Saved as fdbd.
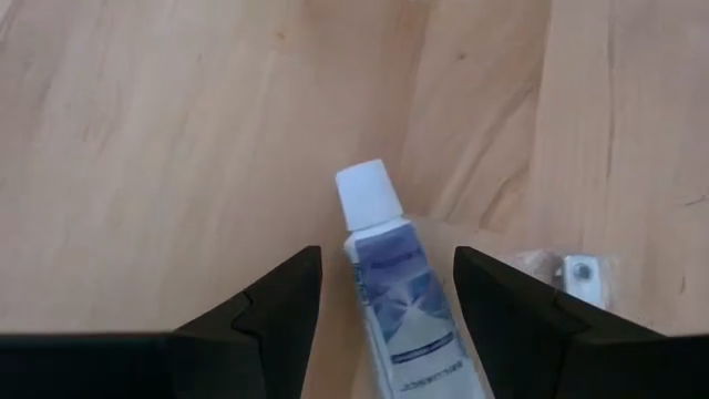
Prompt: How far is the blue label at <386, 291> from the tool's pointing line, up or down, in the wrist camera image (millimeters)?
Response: down 2

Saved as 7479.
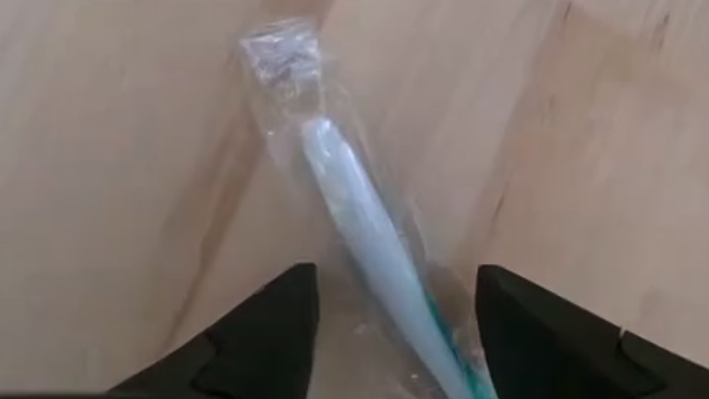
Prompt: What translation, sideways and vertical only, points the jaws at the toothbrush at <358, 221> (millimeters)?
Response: left 8, up 18

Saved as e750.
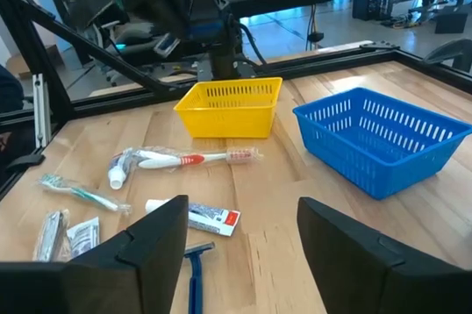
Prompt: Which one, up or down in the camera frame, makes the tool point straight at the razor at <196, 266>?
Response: down

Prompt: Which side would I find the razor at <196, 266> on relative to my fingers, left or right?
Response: left

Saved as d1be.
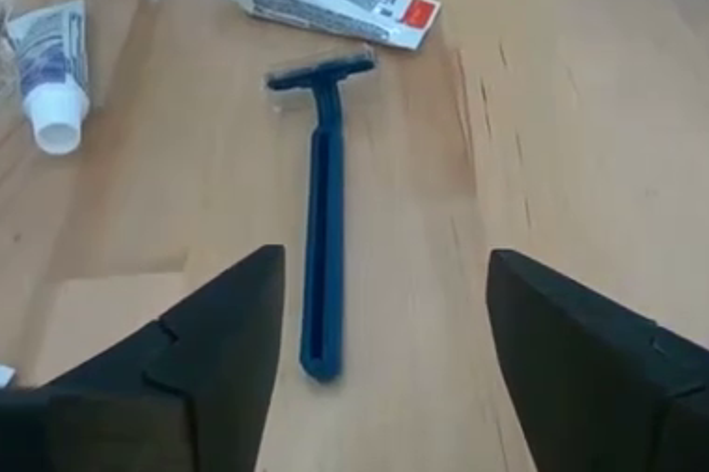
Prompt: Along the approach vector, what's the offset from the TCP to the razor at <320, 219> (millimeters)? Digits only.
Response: 73

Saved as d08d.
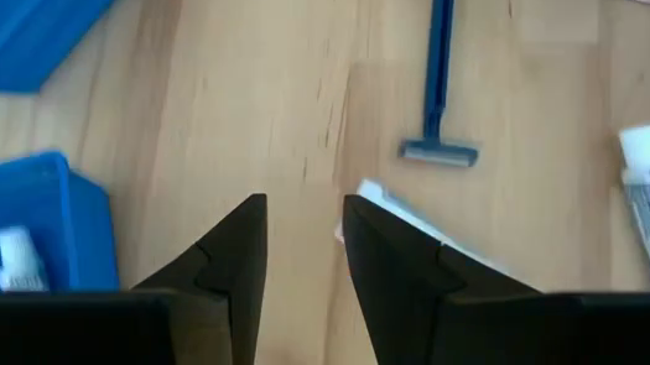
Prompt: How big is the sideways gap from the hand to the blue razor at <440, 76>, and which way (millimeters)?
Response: right 84

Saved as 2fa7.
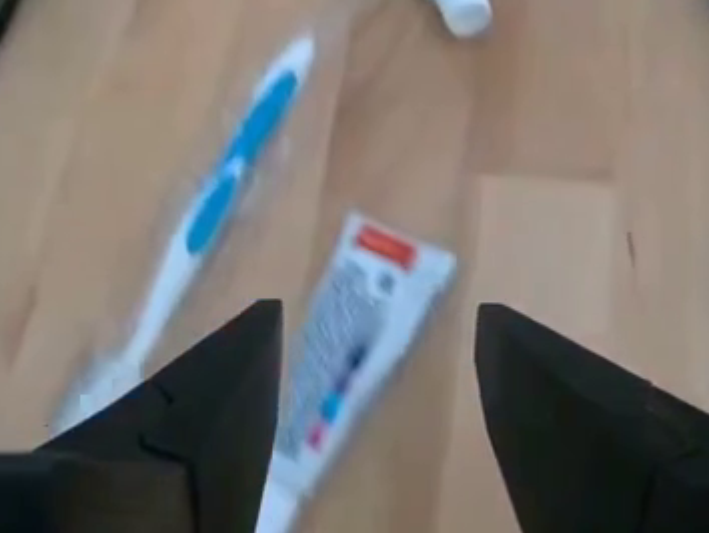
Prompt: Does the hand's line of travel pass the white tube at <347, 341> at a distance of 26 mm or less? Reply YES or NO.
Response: NO.

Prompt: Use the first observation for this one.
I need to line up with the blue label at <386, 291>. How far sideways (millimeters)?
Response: left 2

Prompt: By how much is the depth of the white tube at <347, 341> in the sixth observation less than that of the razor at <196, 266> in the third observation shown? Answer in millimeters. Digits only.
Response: 68

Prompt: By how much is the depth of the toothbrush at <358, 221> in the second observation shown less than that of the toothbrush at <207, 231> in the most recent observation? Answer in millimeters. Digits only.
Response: 111

